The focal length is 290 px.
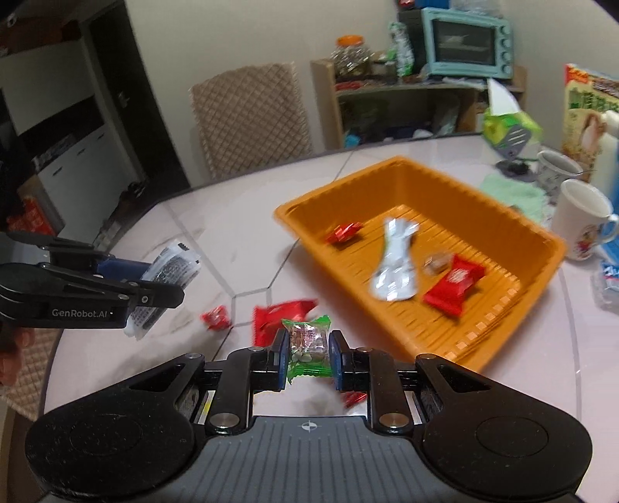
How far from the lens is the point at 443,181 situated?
33.2 centimetres

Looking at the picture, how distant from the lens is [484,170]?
0.46 meters

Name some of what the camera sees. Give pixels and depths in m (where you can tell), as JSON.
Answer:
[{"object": "large red packet", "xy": [279, 315]}, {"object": "table", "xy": [240, 240], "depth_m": 0.424}, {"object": "orange tray", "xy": [515, 228], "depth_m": 0.260}, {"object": "silver wrapper", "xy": [395, 267], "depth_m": 0.301}, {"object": "small red candy", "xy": [215, 317], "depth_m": 0.299}]

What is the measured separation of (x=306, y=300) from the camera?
281 millimetres

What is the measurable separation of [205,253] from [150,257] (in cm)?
12.0

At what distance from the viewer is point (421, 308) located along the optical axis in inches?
11.03

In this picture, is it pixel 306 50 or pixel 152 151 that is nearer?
pixel 306 50

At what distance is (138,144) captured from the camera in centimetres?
250.7

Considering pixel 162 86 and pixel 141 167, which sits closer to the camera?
pixel 162 86

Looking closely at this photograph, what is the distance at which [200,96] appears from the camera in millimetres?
935

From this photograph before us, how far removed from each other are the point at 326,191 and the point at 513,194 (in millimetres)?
290

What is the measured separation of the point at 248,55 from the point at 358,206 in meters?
1.12

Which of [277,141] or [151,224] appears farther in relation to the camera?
[277,141]

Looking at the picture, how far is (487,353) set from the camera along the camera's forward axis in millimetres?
168

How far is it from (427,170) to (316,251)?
205 mm

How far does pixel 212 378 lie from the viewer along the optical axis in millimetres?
83

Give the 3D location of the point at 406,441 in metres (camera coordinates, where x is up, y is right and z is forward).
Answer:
(-0.036, 0.020, 0.050)

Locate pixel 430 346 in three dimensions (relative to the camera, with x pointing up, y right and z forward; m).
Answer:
(-0.075, 0.113, 0.249)
